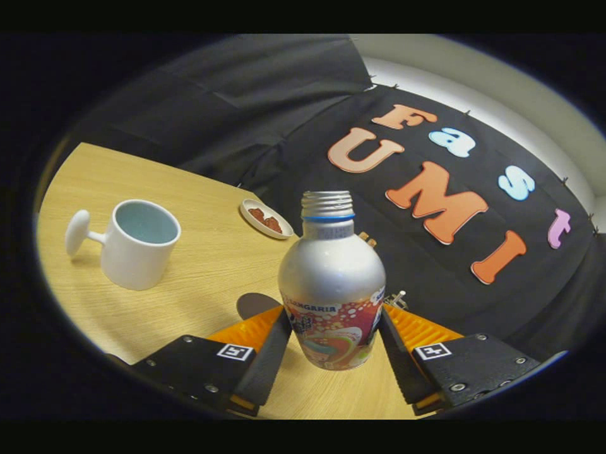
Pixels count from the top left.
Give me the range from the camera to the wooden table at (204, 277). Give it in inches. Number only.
10.3
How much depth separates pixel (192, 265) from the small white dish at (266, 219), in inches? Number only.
14.6
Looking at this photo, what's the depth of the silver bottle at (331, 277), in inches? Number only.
3.9
